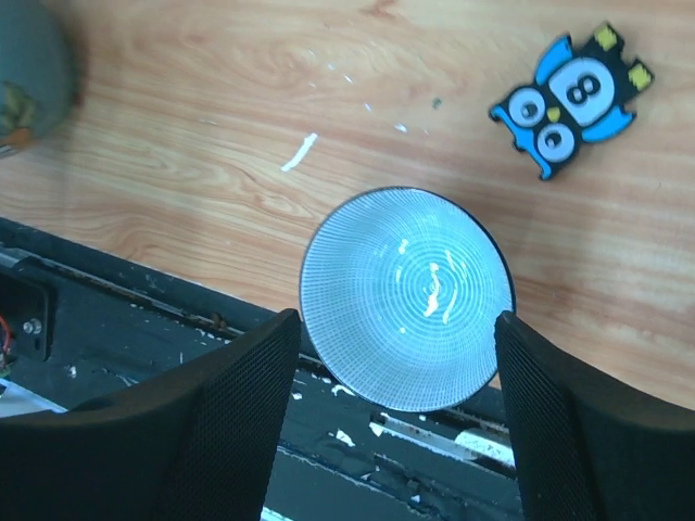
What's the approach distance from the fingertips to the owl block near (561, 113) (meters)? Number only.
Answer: 0.12
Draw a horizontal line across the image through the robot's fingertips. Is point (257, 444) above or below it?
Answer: below
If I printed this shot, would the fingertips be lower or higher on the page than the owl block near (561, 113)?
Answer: lower
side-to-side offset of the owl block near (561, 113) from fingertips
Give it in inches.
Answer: 3 right
